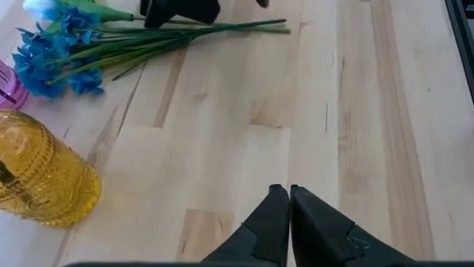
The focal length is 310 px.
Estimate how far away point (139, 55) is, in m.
0.356
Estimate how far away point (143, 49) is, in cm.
35.2
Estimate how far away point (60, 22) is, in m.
0.364
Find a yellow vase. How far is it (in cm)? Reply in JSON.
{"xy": [24, 175], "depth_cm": 20.5}
